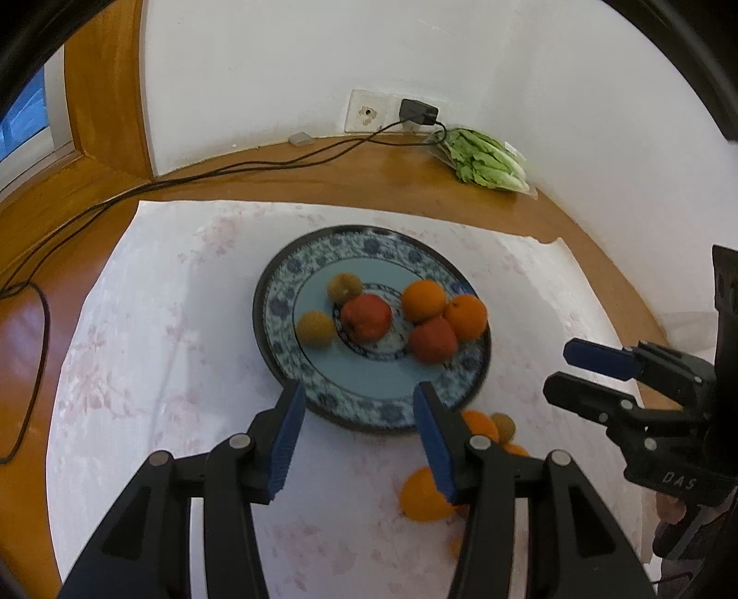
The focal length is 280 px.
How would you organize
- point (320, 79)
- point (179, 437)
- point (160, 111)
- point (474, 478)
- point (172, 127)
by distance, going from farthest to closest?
point (320, 79) > point (172, 127) > point (160, 111) > point (179, 437) > point (474, 478)

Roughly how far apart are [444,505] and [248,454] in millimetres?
112

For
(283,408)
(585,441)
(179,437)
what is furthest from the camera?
(585,441)

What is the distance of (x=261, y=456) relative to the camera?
0.072m

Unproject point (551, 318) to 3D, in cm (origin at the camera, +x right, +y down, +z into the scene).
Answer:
(21.5, 0.3, 26.2)

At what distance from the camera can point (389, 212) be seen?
312 millimetres

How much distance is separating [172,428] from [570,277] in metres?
0.472

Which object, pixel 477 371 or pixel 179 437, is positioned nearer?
pixel 179 437

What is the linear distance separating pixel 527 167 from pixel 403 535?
76.8 centimetres

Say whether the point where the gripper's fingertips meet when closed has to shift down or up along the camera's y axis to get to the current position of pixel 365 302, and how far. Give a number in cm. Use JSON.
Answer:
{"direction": "up", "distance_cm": 4.3}

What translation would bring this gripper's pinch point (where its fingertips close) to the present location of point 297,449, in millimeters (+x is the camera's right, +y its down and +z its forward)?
(-35, 43, 18)

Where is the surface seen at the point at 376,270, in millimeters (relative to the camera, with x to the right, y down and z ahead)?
(15, -37, 236)

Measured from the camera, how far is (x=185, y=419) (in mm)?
140

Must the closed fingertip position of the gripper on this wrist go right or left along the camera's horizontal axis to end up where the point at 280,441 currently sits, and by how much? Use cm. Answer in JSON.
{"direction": "left", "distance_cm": 2.4}

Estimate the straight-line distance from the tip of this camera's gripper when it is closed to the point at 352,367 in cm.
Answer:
5.2

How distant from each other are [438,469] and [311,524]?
0.315 feet

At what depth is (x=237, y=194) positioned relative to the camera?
0.289 m

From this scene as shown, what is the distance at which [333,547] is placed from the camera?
0.390ft

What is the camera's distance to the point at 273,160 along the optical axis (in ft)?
1.134

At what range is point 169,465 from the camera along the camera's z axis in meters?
0.060

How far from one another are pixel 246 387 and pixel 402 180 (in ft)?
1.140

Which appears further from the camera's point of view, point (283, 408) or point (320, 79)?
point (320, 79)

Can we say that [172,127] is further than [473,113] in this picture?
No

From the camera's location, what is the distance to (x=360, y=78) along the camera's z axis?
0.358m

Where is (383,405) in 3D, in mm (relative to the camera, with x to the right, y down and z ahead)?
(16, 56, 169)

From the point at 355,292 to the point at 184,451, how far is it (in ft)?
0.501

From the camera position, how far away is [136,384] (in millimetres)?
142
